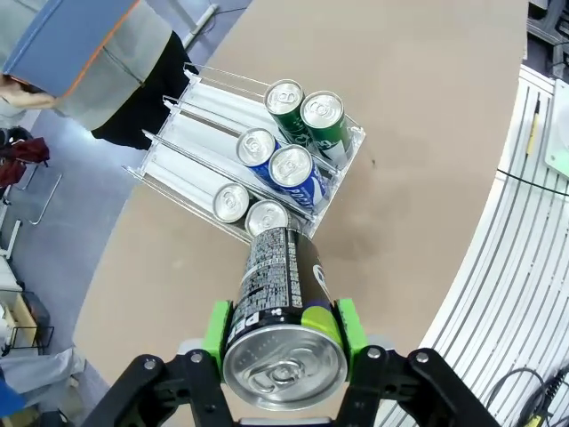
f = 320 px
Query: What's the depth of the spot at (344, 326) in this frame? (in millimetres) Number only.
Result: 123
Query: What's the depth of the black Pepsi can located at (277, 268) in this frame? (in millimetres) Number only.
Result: 146
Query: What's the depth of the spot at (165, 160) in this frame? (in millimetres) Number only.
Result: 586
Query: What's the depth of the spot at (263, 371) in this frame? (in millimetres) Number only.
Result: 111
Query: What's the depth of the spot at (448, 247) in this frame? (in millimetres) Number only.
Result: 427
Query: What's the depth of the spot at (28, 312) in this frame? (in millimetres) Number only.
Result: 1616
